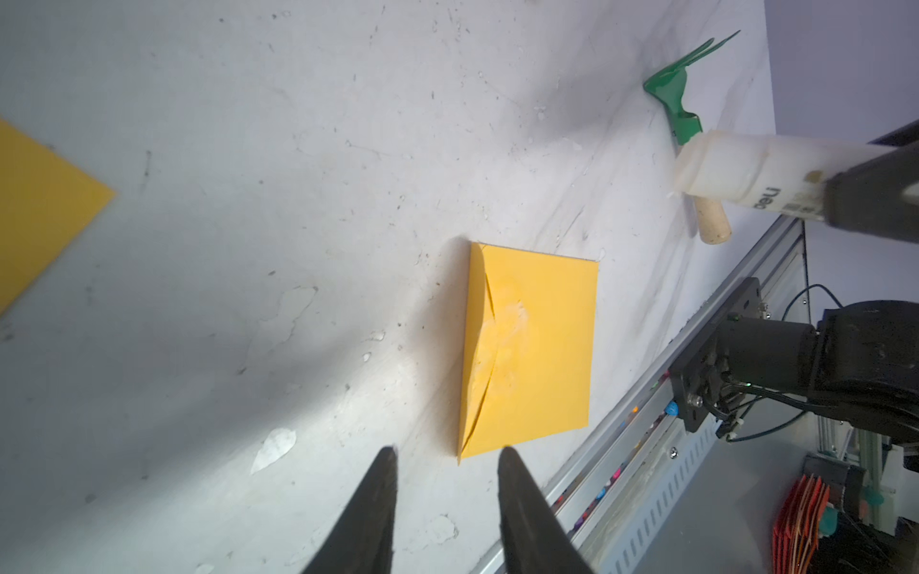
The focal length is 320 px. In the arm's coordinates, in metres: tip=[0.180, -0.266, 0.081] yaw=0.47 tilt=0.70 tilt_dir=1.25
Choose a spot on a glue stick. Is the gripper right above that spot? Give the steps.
Glue stick: pixel (745, 173)
Where the gripper would land: (379, 397)
Gap right in the image ≈ 0.109 m
Gap up in the image ≈ 0.088 m
Image right, in the arm's axes = (cos(yaw), sin(yaw)) = (cos(0.47), sin(0.47)) = (0.892, 0.453)
Image up, in the arm's axes = (-sin(yaw), cos(yaw)) = (-0.453, 0.892)
Move = gap right × image right + gap up × image up = 0.109 × (0.892, 0.453) + 0.088 × (-0.453, 0.892) = (0.057, 0.128) m
Goal = tip + move = (0.180, -0.266) + (0.057, 0.128) = (0.237, -0.138) m
Length of the move = √(0.057² + 0.128²) = 0.140 m
Lined up (within 0.02 m)? 0.140 ≥ 0.02, so no
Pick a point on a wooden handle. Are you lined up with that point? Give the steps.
Wooden handle: pixel (712, 222)
Where the gripper would land: (379, 397)
Gap right in the image ≈ 0.294 m
Gap up in the image ≈ 0.099 m
Image right, in the arm's axes = (cos(yaw), sin(yaw)) = (cos(0.47), sin(0.47)) = (0.892, 0.453)
Image up, in the arm's axes = (-sin(yaw), cos(yaw)) = (-0.453, 0.892)
Move = gap right × image right + gap up × image up = 0.294 × (0.892, 0.453) + 0.099 × (-0.453, 0.892) = (0.217, 0.221) m
Goal = tip + move = (0.180, -0.266) + (0.217, 0.221) = (0.397, -0.045) m
Length of the move = √(0.217² + 0.221²) = 0.310 m
Lined up (within 0.02 m)? 0.310 ≥ 0.02, so no
